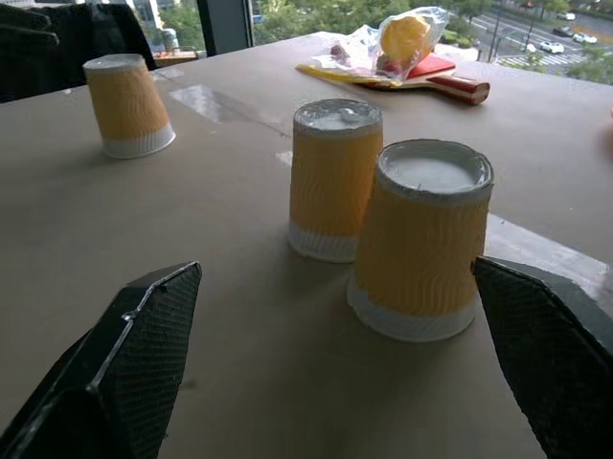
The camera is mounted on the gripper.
Question: So is the surface at 271,281 further from the camera than 20 in, would you say? True or false?
Answer: false

Question: Would you say the surface at 586,335 sits under 2 in away from the camera? True or false?
Answer: false

Question: is the surface at 297,169 closer than 6 in to the camera
True or false?
Answer: false

Question: Which is at less depth: the surface at 557,220 or the surface at 326,313?
Answer: the surface at 326,313

Question: From the camera, how far is the surface at 433,106?
Answer: 18.0 in

